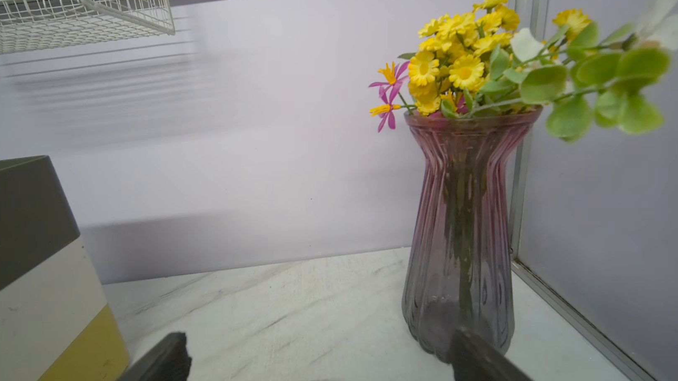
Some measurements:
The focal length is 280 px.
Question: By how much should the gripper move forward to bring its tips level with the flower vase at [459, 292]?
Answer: about 12.3 centimetres

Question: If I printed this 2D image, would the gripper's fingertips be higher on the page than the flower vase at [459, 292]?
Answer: no

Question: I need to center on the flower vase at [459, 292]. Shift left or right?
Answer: right

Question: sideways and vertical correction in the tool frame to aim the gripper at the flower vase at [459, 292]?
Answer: right by 12.6 centimetres, then down by 10.4 centimetres

